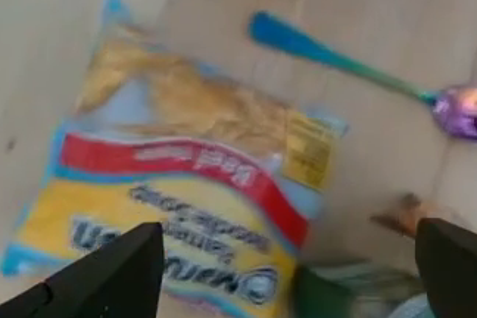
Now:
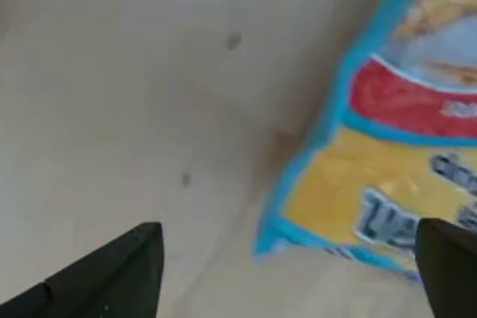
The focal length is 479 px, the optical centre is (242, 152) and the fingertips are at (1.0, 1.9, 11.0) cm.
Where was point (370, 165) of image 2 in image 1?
[75, 200]
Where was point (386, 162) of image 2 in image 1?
[88, 196]
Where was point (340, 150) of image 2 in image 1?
[51, 193]
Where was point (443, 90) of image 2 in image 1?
[130, 142]
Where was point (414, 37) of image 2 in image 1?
[86, 112]
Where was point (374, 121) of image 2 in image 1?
[75, 171]
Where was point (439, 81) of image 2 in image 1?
[125, 137]
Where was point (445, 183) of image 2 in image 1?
[142, 204]
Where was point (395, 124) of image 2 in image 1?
[92, 170]
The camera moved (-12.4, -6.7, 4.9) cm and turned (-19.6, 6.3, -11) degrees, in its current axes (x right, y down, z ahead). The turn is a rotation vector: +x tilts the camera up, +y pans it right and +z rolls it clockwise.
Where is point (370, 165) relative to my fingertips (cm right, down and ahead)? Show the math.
Same point in image 1: (75, 200)
Lens distortion: small
With the camera's turn undone = (75, 200) rotated by (19.6, -6.3, 11) degrees = (15, -9)
Disparity in x = 15 - 370 = -355 px
Pixels from centre = 15 - 242 = -227 px
Depth = (focal length * move right - pixels from centre * move ahead) / disparity = (479 * (-12.4) - (-227) * 4.9) / (-355) = (-5939.6 - (-1112.3)) / (-355) = -4827.3 / (-355) = 13.6 cm
Right of the camera = (x - centre x) * depth / focal length = (370 - 242) * 13.6 / 479 = 3.6 cm
Down from the camera = (y - centre y) * depth / focal length = (165 - 152) * 13.6 / 479 = 0.4 cm
Offset = (right, down, depth) - fingertips = (3.6, 0.4, 13.6) - (1.0, 1.9, 11.0) = (2.6, -1.5, 2.6) cm
Would closing now pinch that exact spot? no
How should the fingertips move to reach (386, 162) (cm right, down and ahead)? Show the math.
Same point in image 1: (88, 196)
Lens distortion: small
With the camera's turn undone = (88, 196) rotated by (19.6, -6.3, 11) degrees = (30, -10)
Disparity in x = 30 - 386 = -356 px
Pixels from centre = 30 - 242 = -212 px
Depth = (focal length * move right - pixels from centre * move ahead) / disparity = (479 * (-12.4) - (-212) * 4.9) / (-356) = (-5939.6 - (-1038.8)) / (-356) = -4900.8 / (-356) = 13.8 cm
Right of the camera = (x - centre x) * depth / focal length = (386 - 242) * 13.8 / 479 = 4.1 cm
Down from the camera = (y - centre y) * depth / focal length = (162 - 152) * 13.8 / 479 = 0.3 cm
Offset = (right, down, depth) - fingertips = (4.1, 0.3, 13.8) - (1.0, 1.9, 11.0) = (3.1, -1.6, 2.8) cm
Would closing now pinch that exact spot? no
